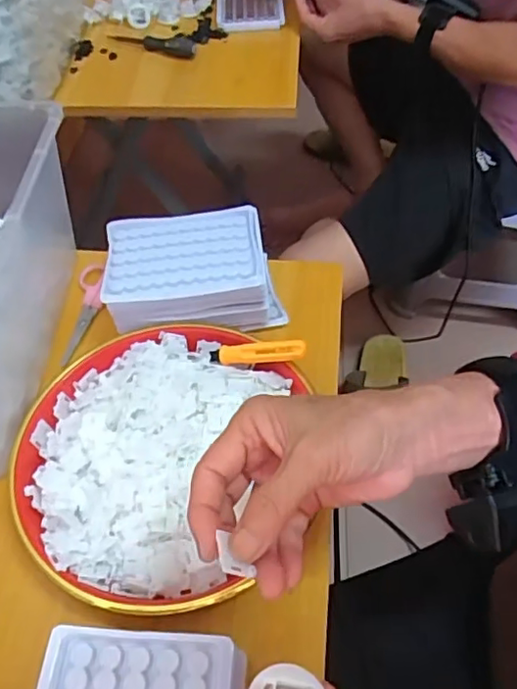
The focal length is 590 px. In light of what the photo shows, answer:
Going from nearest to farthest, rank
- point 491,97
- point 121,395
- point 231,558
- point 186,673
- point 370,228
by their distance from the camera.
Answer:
point 231,558, point 186,673, point 121,395, point 491,97, point 370,228

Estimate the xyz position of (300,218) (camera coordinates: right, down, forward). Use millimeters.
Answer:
(87, -264, 1237)

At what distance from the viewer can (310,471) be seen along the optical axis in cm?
26.2

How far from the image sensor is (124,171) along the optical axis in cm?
100.3

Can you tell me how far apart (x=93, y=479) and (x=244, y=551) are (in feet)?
0.590

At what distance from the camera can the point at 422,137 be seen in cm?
85.9

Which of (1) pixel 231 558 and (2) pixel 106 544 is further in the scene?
(2) pixel 106 544

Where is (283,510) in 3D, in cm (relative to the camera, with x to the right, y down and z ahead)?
(1.1, 7.4, 26.2)

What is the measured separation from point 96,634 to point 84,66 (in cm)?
72.1

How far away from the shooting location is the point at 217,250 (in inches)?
19.41

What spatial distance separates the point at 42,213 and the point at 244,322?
0.694 ft

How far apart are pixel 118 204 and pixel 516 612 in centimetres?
93.5

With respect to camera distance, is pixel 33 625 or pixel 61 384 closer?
pixel 33 625

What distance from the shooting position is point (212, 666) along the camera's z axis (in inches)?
11.79

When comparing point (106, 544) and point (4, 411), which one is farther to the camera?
point (4, 411)

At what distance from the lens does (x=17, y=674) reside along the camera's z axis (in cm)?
38.6

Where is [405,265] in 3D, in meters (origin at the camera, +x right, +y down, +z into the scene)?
(0.216, -0.116, 0.866)

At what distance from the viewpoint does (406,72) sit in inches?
31.73

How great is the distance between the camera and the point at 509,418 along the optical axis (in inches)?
12.19

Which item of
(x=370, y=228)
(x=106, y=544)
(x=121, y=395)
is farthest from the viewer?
(x=370, y=228)

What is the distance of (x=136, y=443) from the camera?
16.23 inches

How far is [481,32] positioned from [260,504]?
0.710 metres

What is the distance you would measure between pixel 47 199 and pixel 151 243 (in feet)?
0.367
